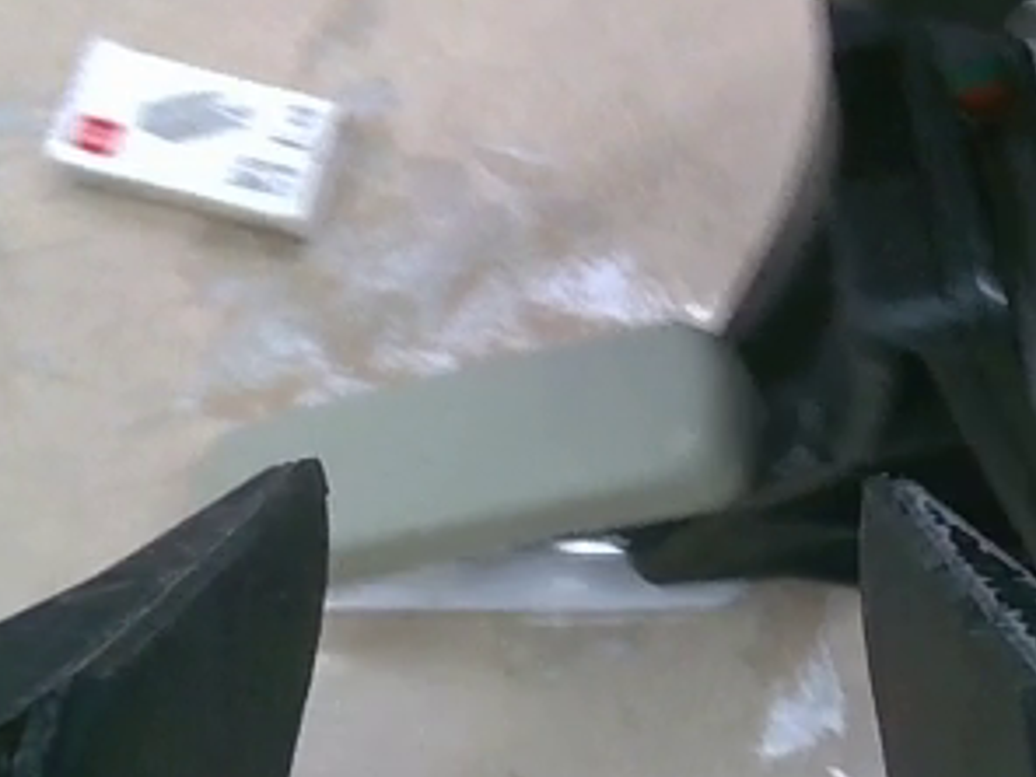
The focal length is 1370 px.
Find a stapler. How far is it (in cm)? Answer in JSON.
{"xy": [523, 456], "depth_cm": 21.9}
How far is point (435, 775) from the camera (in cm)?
26.1
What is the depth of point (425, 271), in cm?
30.4
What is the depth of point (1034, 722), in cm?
8.4
